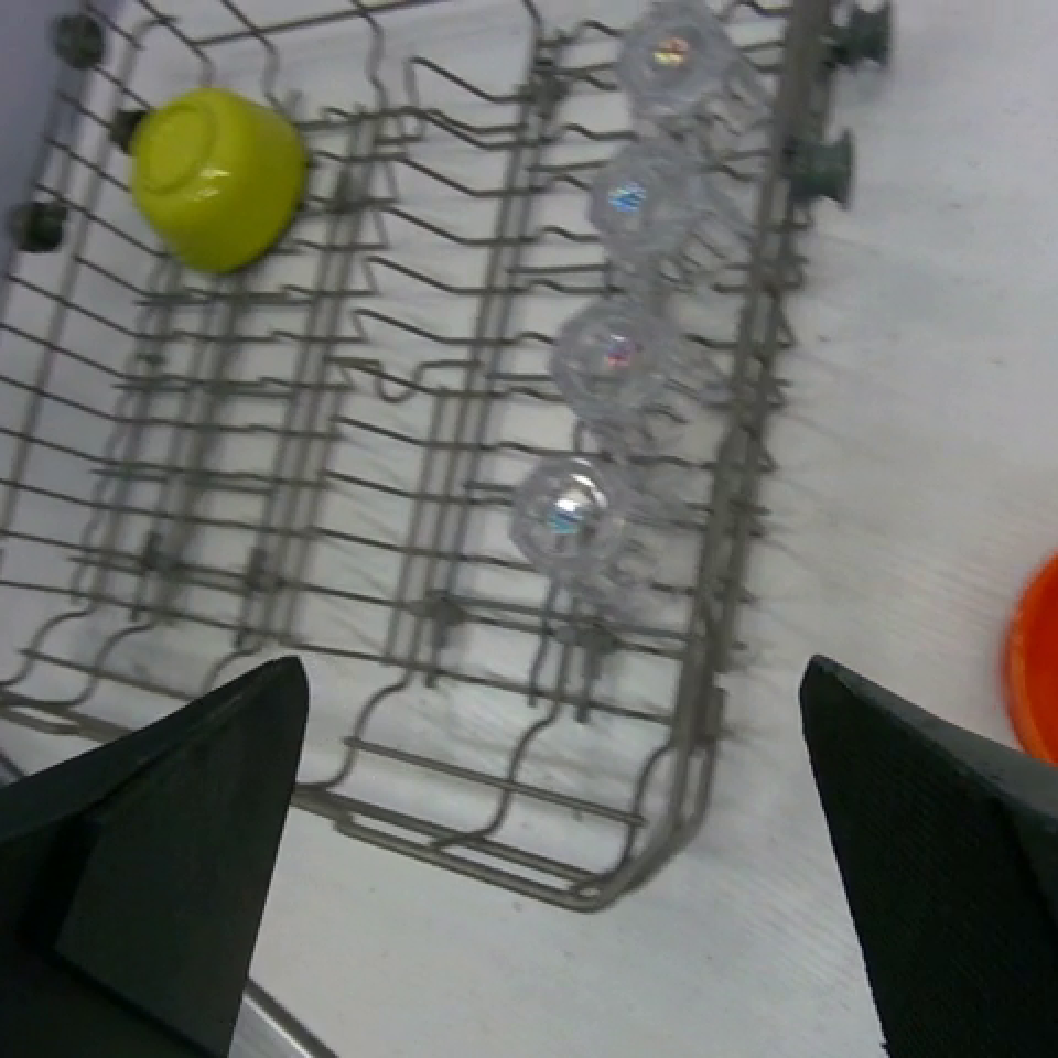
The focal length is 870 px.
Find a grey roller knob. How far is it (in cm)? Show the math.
Location: (818, 166)
Endpoints: (787, 168), (854, 168)
Apparent size = 854 - 787 = 67 px
Actual size ≈ 2.4 cm
Distance = focal length * actual size / apparent size = 870 * 2.4 / 67 = 31.2 cm
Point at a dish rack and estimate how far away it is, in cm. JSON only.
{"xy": [212, 474], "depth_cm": 51.4}
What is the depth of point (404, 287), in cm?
48.0
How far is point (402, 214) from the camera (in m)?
0.475
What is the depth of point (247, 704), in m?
0.122
